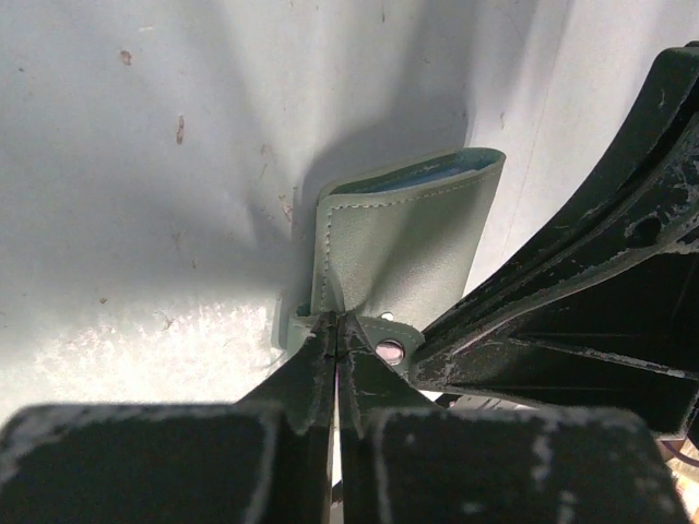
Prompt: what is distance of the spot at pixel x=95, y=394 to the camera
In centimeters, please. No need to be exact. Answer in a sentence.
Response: The camera sees the spot at pixel x=95, y=394 at a depth of 12 centimeters.

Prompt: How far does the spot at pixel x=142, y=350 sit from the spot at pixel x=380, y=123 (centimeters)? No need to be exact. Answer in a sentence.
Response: The estimated distance from the spot at pixel x=142, y=350 to the spot at pixel x=380, y=123 is 9 centimeters.

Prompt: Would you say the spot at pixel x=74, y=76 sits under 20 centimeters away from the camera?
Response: Yes

